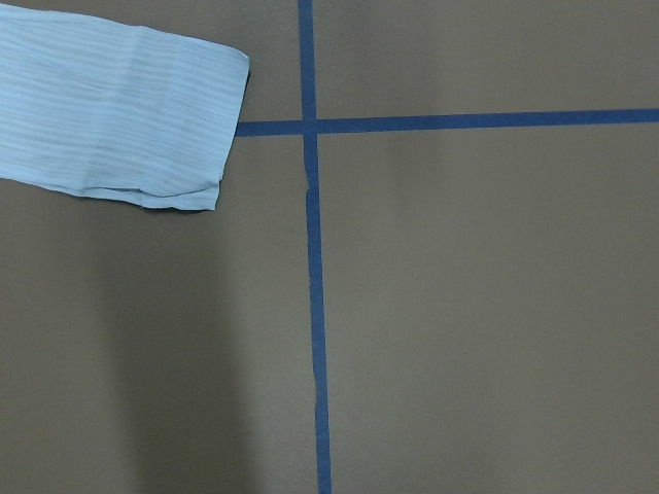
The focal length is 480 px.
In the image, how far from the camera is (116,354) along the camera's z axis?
0.343m

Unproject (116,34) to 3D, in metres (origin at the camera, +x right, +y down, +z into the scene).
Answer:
(-0.147, -0.145, 0.327)

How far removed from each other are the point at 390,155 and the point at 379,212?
0.042m

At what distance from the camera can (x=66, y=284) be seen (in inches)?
13.27

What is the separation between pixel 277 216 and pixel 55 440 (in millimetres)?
230

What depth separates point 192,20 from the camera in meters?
0.330

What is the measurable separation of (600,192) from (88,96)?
14.84 inches

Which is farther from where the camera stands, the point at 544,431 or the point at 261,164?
the point at 544,431

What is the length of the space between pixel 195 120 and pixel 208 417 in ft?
0.703

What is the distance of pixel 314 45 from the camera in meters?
0.336

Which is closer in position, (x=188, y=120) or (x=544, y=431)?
(x=188, y=120)

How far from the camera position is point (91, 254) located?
1.106 ft

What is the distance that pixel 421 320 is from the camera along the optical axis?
1.168ft

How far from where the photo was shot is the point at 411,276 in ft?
1.158

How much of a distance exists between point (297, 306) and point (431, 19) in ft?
0.748

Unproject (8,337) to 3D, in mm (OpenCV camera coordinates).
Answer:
(-229, 65, 337)

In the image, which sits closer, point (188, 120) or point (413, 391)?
point (188, 120)

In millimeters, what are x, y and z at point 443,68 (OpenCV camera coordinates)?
(81, -128, 343)

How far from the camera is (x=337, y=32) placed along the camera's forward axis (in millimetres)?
336

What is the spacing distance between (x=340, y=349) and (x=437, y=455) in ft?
0.367

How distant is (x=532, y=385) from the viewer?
14.40 inches
